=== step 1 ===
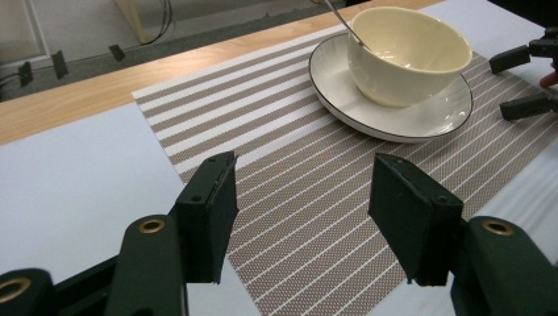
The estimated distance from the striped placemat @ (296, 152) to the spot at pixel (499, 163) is eight inches.
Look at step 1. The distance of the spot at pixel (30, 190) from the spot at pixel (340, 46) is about fourteen inches.
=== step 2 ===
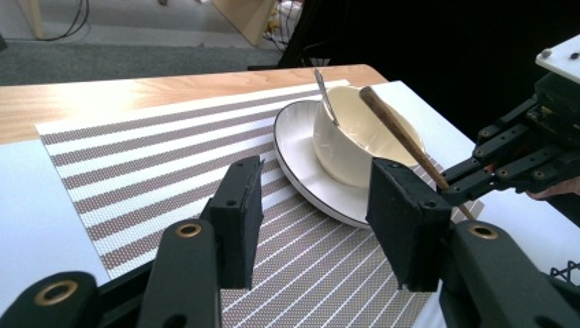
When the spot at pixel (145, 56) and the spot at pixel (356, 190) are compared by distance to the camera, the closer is the spot at pixel (356, 190).
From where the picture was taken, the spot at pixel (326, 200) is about twelve inches away.
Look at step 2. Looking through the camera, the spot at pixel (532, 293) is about two inches away.
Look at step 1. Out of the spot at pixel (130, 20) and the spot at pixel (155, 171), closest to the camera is the spot at pixel (155, 171).
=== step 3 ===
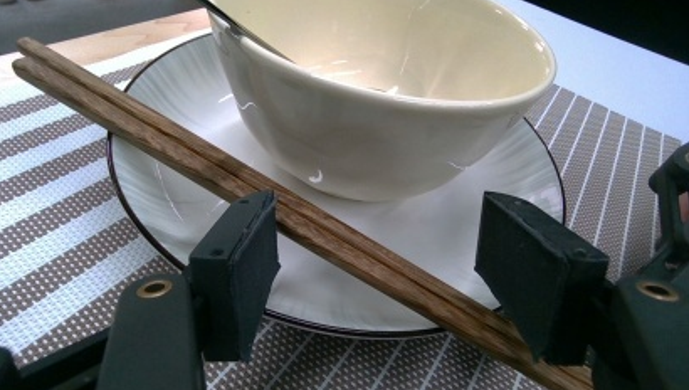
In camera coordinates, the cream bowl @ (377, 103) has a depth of three inches.
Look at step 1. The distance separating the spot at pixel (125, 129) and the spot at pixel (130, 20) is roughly fifty-six inches.
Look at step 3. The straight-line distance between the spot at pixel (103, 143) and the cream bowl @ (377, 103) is five inches.
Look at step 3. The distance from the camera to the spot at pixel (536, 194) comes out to six inches.
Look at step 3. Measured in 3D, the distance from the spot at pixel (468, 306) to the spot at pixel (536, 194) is three inches.
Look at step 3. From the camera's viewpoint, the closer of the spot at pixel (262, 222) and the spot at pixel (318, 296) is the spot at pixel (262, 222).
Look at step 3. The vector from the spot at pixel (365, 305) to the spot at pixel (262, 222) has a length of two inches.
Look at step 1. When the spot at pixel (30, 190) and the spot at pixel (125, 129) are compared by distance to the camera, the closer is the spot at pixel (30, 190).
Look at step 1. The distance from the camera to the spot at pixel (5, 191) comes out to nine inches.
